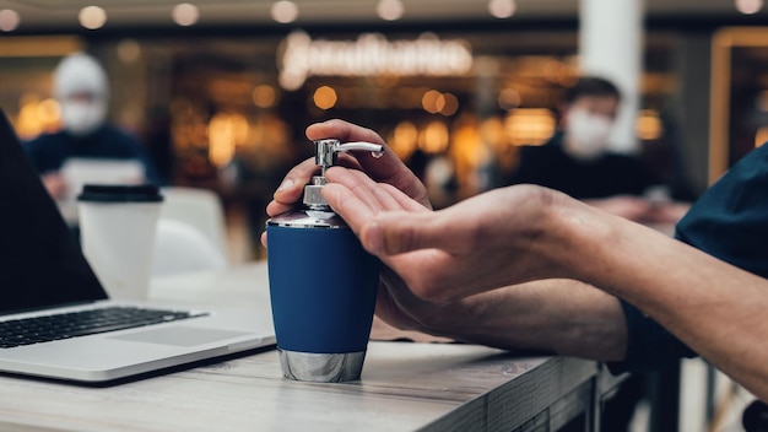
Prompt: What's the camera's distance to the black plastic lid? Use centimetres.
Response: roughly 154.4 centimetres

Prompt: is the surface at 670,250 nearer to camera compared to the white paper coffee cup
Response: yes

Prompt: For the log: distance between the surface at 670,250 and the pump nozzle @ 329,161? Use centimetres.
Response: roughly 27.5 centimetres

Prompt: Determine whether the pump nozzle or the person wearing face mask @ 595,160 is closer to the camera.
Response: the pump nozzle

